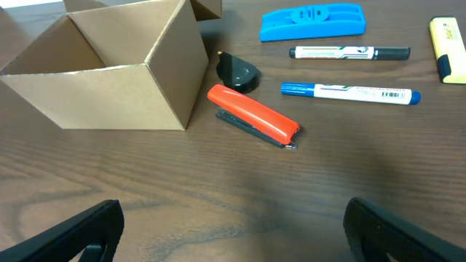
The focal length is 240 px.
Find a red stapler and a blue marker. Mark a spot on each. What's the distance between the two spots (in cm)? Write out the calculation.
Red stapler: at (254, 115), depth ≈ 23.4 cm
Blue marker: at (349, 92), depth ≈ 25.3 cm
Offset across the image ≈ 10.8 cm
Depth offset = 25.3 - 23.4 = 1.9 cm
Total distance = sqrt(offset across the image^2 + depth offset^2) = sqrt(10.8^2 + 1.9^2) = 11.0 cm
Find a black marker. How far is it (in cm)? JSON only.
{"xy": [349, 53], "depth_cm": 29.2}
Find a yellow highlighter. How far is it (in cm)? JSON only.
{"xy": [448, 59], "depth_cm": 25.4}
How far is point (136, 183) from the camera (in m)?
0.25
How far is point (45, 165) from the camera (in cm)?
29.6
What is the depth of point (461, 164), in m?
0.20
